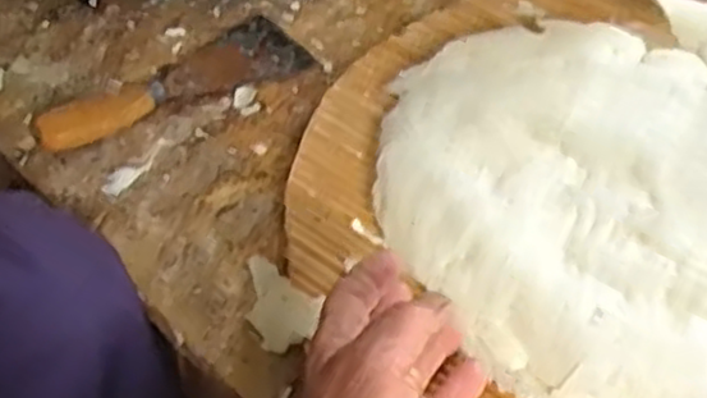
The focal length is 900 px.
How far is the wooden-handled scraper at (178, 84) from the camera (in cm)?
61.9
